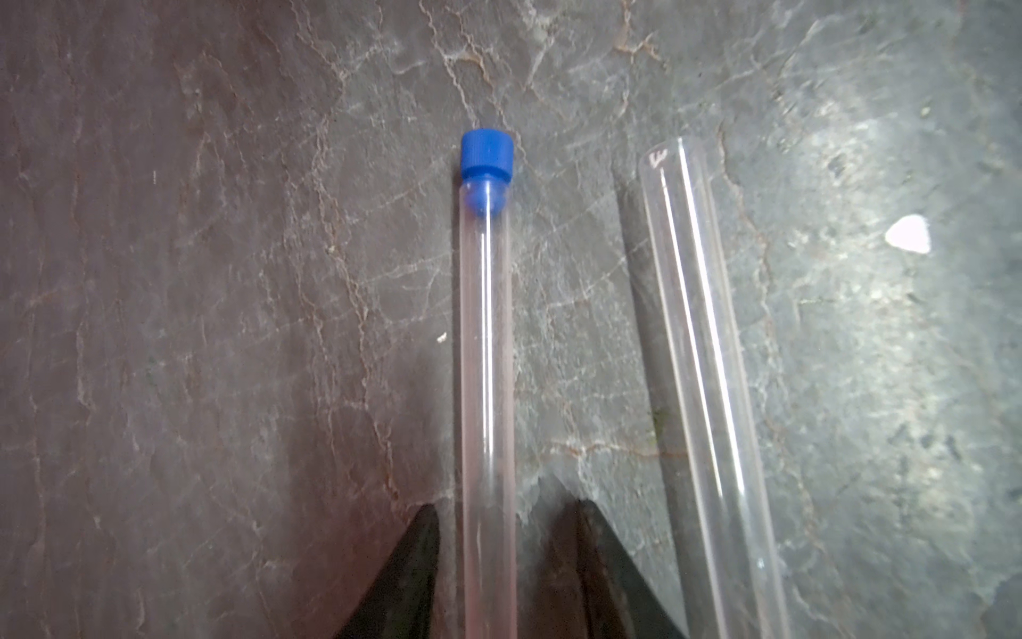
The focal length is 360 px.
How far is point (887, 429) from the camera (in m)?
0.08
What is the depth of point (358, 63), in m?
0.13
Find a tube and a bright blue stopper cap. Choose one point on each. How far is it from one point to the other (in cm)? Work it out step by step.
Tube: pixel (711, 387), depth ≈ 9.2 cm
Bright blue stopper cap: pixel (487, 145), depth ≈ 10.1 cm
Difference across the image ≈ 8.5 cm
Depth difference = 10.1 - 9.2 = 0.9 cm
Distance = sqrt(difference across the image^2 + depth difference^2) = sqrt(8.5^2 + 0.9^2) = 8.5 cm
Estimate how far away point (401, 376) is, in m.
0.12
